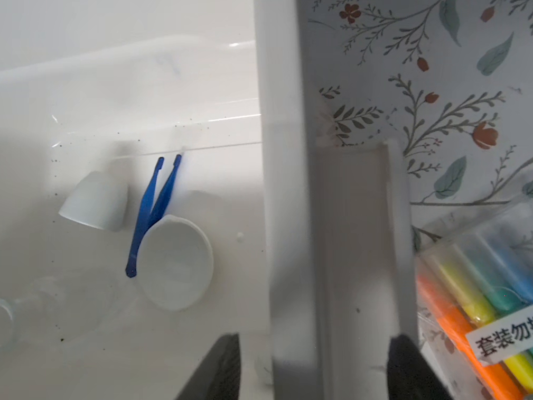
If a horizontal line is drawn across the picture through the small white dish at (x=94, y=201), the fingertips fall below it.
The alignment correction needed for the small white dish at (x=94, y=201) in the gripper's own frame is 18.8 centimeters to the left and 8.8 centimeters down.
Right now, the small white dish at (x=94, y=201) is 28.8 centimeters from the gripper tips.
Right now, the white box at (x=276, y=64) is 7.3 centimeters from the gripper tips.
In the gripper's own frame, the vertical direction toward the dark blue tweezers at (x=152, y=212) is down.
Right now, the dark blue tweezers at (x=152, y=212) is 24.3 centimeters from the gripper tips.
